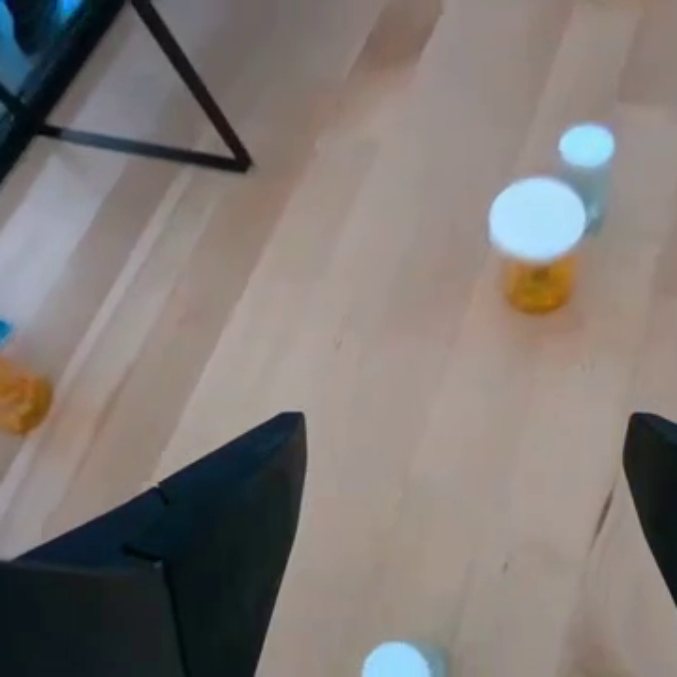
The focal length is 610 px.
[request] Could you check whether the gripper is right or left of the white cap at column 538, row 209 in this image?
[reply] Left
[request] Gripper should back off from the white cap at column 538, row 209. Down or up in the image?
[reply] Down
